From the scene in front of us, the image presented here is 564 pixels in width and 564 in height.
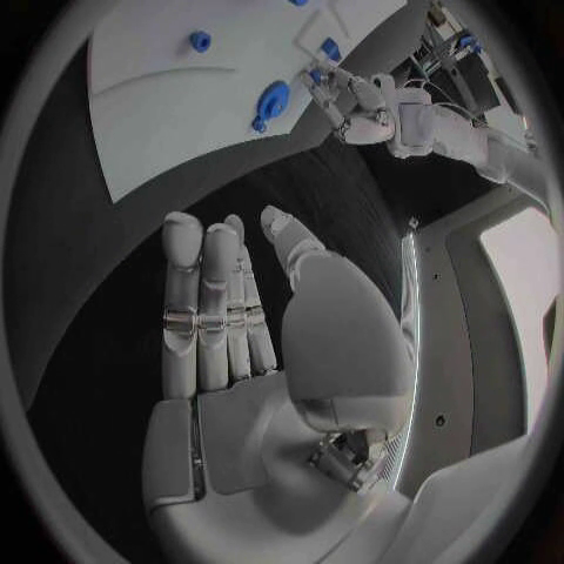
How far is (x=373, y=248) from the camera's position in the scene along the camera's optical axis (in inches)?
56.84

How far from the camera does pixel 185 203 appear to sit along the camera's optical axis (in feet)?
0.89

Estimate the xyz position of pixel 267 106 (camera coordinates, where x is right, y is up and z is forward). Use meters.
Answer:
(-0.018, 0.220, 0.192)

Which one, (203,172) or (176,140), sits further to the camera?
(203,172)

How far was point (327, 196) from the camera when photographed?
1.18 metres

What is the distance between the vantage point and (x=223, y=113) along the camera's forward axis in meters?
0.16

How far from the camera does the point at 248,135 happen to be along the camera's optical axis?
0.797 ft

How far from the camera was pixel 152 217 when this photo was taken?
0.21 meters

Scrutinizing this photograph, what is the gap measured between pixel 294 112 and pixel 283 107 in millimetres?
106

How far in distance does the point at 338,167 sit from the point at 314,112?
1.28 metres

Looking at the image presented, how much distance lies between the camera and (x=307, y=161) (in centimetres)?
113.9

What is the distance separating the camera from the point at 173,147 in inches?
5.56

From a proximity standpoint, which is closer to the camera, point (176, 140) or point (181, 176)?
point (176, 140)

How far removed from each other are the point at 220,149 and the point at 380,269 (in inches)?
66.39

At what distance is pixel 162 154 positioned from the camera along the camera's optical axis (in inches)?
5.36

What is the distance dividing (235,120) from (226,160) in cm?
9.4

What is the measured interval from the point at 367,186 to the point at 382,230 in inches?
19.36

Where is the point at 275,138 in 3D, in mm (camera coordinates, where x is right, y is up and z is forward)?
(-8, 292, 344)

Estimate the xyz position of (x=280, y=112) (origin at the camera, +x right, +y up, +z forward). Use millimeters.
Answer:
(3, 227, 210)

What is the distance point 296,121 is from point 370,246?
4.576 feet
